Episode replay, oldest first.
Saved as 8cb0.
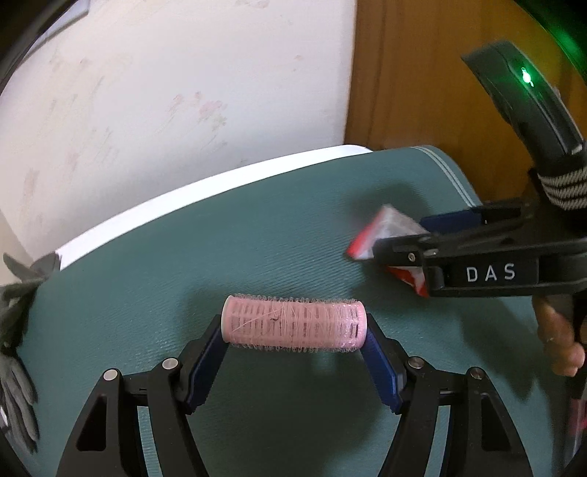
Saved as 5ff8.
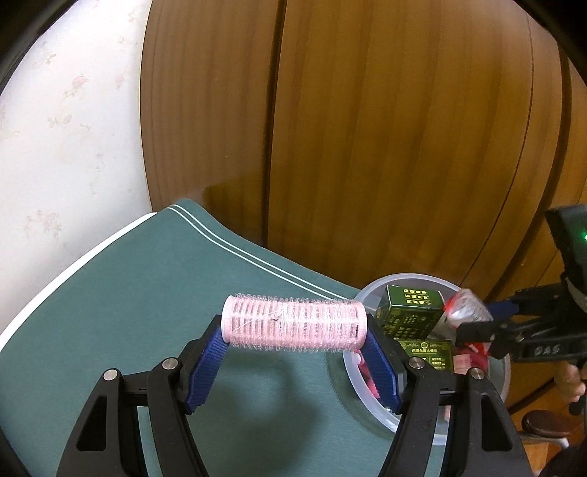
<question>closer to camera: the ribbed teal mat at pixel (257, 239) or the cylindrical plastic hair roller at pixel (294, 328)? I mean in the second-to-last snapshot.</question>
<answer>cylindrical plastic hair roller</answer>
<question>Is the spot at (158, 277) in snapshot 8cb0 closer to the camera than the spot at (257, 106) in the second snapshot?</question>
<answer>Yes.</answer>
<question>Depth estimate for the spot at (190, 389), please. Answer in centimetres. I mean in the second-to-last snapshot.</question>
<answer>6</answer>
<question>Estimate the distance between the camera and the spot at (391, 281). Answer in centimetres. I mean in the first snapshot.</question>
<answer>15</answer>
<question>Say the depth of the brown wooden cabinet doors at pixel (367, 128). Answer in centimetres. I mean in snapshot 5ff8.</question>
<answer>20</answer>
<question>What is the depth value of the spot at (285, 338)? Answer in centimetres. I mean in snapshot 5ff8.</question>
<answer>10</answer>
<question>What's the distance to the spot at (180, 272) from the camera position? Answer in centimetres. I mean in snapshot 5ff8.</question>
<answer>26</answer>
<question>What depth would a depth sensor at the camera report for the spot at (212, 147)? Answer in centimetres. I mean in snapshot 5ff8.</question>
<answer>31</answer>
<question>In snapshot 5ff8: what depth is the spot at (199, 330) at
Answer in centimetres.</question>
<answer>22</answer>
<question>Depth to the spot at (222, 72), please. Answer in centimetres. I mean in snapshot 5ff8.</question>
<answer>23</answer>
